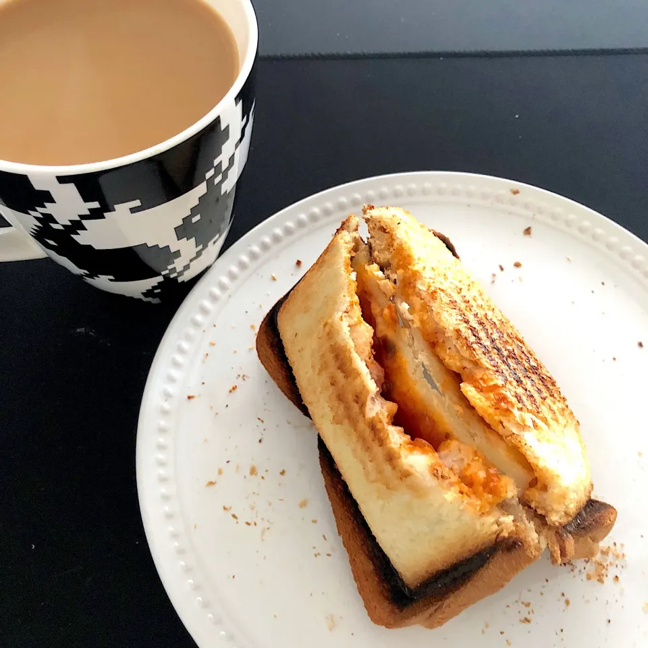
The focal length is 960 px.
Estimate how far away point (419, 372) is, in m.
0.308
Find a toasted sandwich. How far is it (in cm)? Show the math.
Pixel: (428, 422)
Edge pixels: (341, 226), (503, 584)
Apparent size = sqrt((503 - 341)^2 + (584 - 226)^2) = 393 px
Physical size: about 12.7 cm
Distance from the camera = focal length * physical size / apparent size = 960 * 12.7 / 393 = 31.0 cm
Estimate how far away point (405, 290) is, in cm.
31.9
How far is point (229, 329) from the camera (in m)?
0.365
